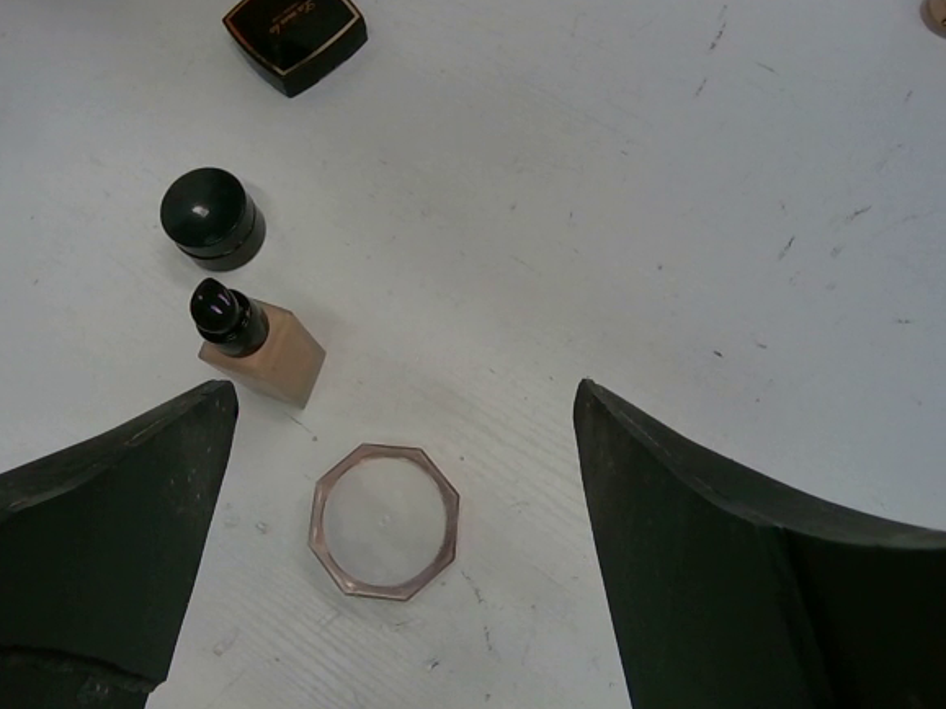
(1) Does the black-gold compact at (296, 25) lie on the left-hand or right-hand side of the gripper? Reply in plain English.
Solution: Left, no doubt.
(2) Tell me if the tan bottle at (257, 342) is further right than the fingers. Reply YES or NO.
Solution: NO
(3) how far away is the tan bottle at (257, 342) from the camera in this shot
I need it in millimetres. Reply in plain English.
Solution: Approximately 254 millimetres.
